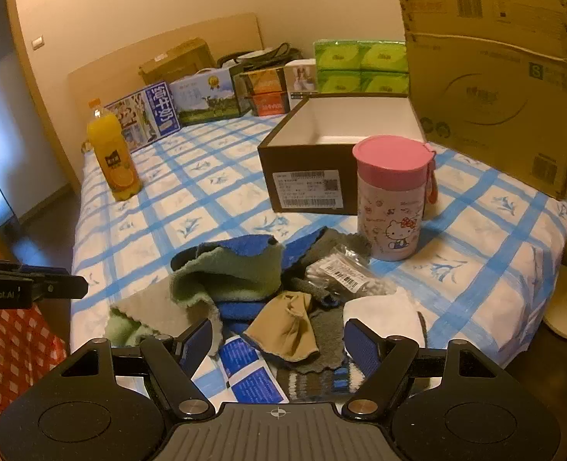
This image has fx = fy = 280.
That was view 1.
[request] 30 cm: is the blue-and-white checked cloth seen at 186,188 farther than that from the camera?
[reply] yes
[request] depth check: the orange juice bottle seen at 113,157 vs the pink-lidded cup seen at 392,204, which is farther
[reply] The orange juice bottle is further away.
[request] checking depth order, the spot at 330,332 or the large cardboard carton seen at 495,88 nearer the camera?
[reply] Looks like the spot at 330,332.
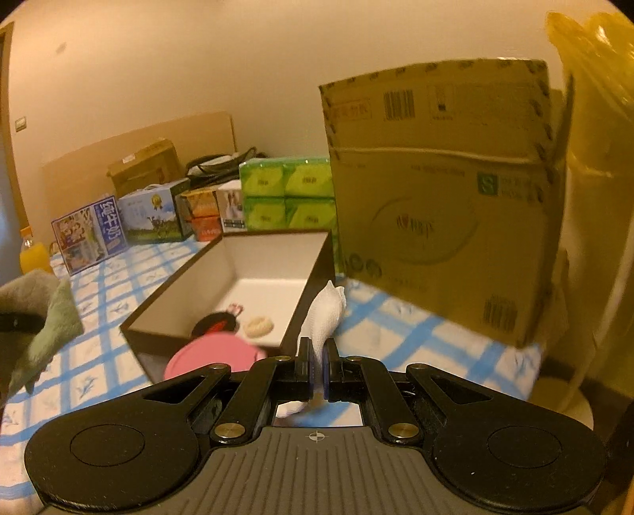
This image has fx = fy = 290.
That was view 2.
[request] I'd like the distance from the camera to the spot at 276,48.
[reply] 122.5 cm.
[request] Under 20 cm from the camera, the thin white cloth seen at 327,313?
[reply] yes
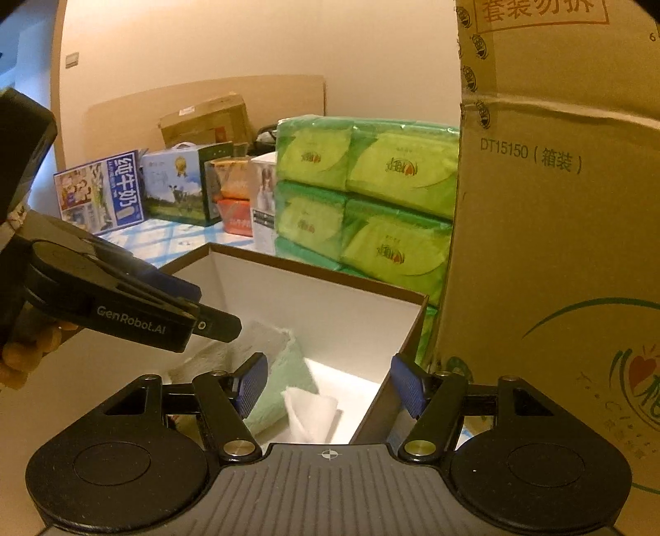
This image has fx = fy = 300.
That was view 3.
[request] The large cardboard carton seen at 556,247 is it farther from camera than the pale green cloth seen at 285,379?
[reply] no
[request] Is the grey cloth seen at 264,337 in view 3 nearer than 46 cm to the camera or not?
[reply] yes
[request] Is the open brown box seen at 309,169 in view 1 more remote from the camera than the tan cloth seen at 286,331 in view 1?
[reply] yes
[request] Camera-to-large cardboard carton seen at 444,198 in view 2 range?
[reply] I'd say 37.8 cm.
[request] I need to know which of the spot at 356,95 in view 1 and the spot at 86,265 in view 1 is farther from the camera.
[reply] The spot at 356,95 in view 1 is deeper.
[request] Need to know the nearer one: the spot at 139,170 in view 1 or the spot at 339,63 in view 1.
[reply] The closer one is the spot at 339,63 in view 1.
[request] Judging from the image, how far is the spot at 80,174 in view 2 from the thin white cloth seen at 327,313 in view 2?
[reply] 190.0 cm or so.
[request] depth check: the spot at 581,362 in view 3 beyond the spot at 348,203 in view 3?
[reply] no
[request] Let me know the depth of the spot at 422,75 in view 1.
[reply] The depth is 53.8 cm.
